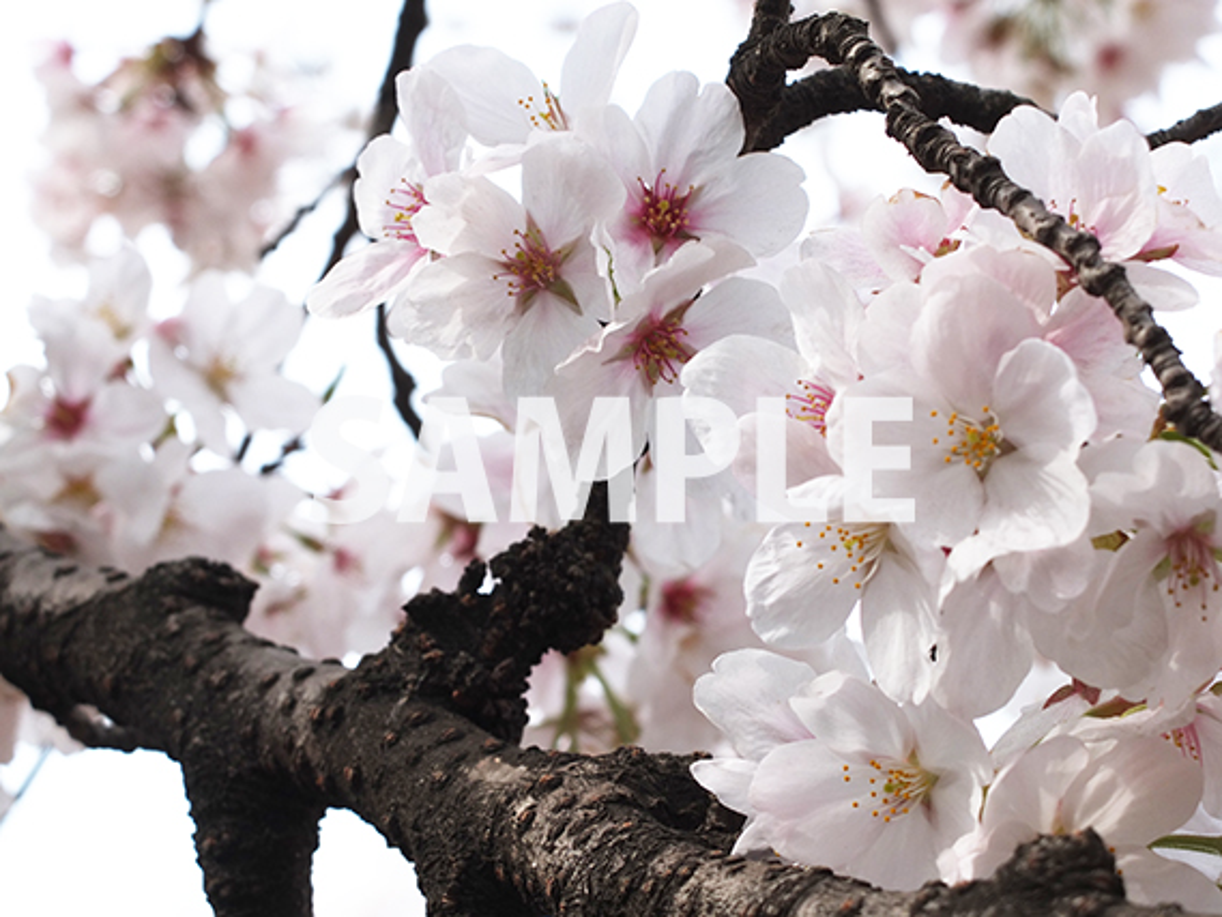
How wide is the pink-tinged blossom at [984, 426] where the fingers would close on it, in cm?
Something like 3.5cm.
What is the longest dimension of the cherry blossom at [860, 782], in cm?
Looks like 3.8cm.
camera to the pink-tinged blossom at [984, 426] distance pls
[cm]
That's 23.2cm.
